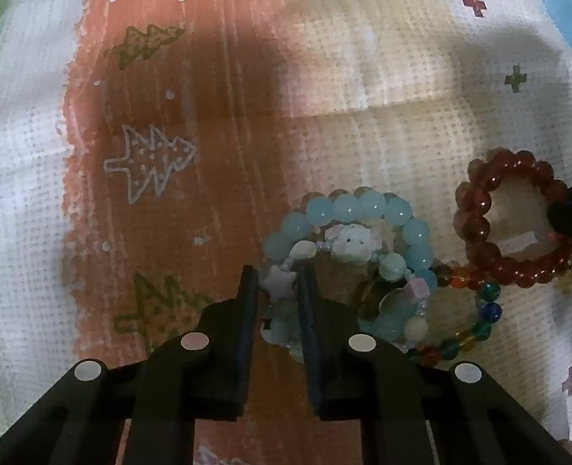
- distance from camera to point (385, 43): 15 cm
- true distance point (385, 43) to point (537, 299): 15 cm
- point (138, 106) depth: 14 cm
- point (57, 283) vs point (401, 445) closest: point (401, 445)
